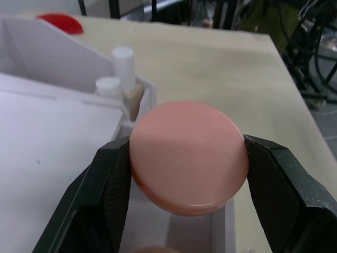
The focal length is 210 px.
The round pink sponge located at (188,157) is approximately 5 cm in width.
